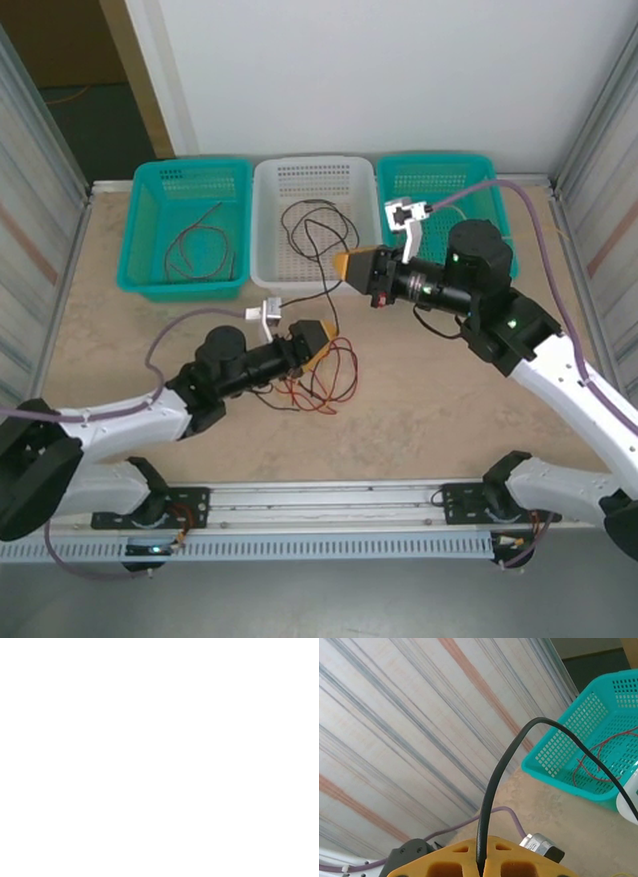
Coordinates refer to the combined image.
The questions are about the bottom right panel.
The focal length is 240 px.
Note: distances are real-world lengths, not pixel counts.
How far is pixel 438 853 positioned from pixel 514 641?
2.600ft

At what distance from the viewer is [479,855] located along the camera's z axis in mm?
74

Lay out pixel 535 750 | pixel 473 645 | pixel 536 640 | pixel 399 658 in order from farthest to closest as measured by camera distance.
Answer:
pixel 536 640 → pixel 473 645 → pixel 399 658 → pixel 535 750

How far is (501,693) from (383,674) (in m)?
0.360

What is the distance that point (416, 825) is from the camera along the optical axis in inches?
30.15

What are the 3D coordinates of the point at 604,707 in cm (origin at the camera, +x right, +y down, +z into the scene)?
(35.2, -14.0, 65.1)

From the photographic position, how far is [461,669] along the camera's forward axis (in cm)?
70.9

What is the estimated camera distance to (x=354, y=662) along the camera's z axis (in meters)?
0.600

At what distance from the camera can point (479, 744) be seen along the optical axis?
788 millimetres

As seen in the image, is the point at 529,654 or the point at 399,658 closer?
the point at 399,658

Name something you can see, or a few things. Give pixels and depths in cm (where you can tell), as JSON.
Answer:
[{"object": "tan table", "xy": [560, 821], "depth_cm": 53.0}, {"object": "teal basket", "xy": [560, 749], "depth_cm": 62.1}, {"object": "thin black cable", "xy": [498, 777]}]

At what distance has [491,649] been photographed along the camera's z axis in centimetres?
72.7

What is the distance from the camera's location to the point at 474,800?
2.711 ft

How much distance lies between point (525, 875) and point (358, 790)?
705 millimetres

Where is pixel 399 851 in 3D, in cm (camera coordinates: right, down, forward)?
(-8.9, 10.6, 26.1)

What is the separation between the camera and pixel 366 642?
600 mm

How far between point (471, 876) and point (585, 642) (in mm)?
3249

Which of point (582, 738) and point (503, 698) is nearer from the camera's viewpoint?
point (582, 738)
